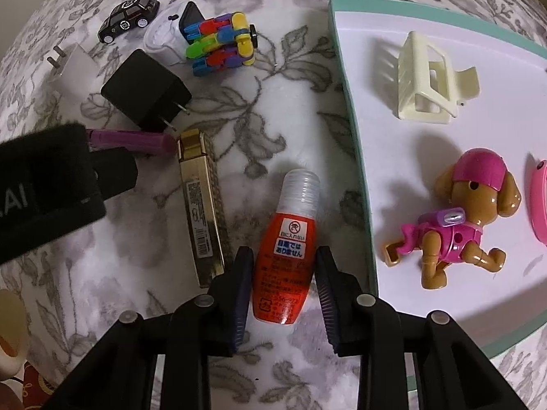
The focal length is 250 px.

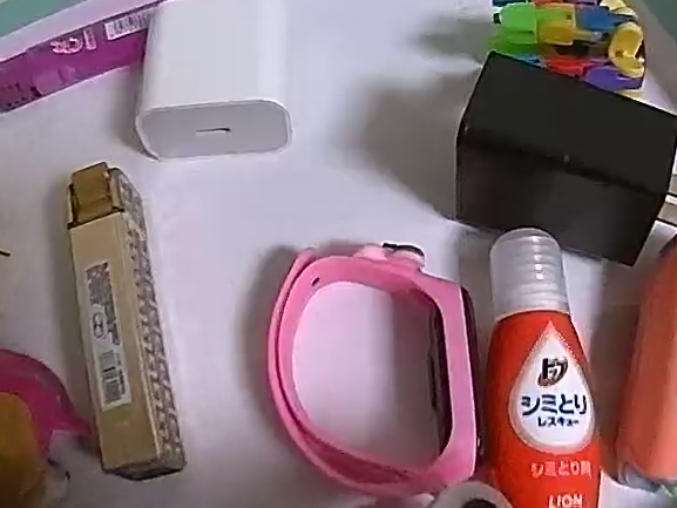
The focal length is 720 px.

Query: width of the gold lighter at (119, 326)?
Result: About 1.9 cm.
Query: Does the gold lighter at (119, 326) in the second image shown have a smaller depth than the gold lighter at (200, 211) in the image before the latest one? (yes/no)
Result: No.
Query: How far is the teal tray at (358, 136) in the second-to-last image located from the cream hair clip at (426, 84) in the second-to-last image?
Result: About 5.2 cm.
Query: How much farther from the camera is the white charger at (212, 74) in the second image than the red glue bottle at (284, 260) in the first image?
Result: 7.3 cm.
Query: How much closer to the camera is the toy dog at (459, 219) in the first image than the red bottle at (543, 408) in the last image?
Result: 6.5 cm.
